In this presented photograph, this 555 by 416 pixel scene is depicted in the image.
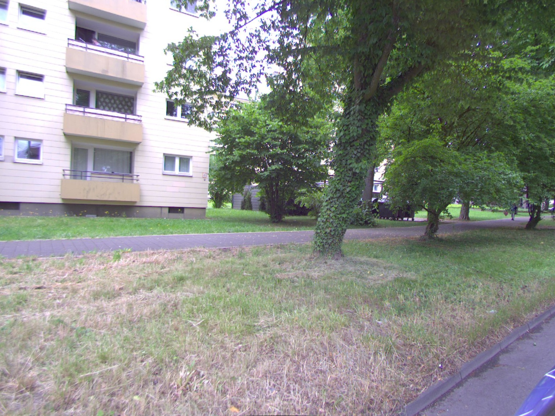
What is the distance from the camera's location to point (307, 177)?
1665cm

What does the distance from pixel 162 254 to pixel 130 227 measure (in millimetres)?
5717

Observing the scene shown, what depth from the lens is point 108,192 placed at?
1513cm

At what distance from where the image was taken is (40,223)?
12.0 m

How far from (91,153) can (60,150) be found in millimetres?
1499

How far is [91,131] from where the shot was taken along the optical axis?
1470 cm

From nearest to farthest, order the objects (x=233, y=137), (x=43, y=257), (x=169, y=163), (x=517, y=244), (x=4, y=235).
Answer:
(x=43, y=257) → (x=4, y=235) → (x=517, y=244) → (x=233, y=137) → (x=169, y=163)

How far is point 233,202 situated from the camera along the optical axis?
28.5 meters

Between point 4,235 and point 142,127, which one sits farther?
point 142,127

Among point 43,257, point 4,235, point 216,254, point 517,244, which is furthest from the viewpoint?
point 517,244

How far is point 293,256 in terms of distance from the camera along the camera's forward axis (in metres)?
7.20

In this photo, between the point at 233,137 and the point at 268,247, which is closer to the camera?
the point at 268,247

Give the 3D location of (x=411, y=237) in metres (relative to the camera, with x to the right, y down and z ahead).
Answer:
(4.76, 1.01, 12.14)

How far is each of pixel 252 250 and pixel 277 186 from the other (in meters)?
10.0

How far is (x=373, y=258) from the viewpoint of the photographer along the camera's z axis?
7.19 meters

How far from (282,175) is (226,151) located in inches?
117

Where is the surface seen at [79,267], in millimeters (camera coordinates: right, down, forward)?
(-3261, 934, 5701)

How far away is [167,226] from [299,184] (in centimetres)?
611

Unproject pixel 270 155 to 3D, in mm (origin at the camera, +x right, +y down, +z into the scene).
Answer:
(-319, -2197, 15067)

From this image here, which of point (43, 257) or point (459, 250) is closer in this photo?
point (43, 257)

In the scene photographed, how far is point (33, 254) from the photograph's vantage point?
6.22 m

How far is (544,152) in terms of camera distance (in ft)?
38.3

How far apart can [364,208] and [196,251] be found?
11796mm
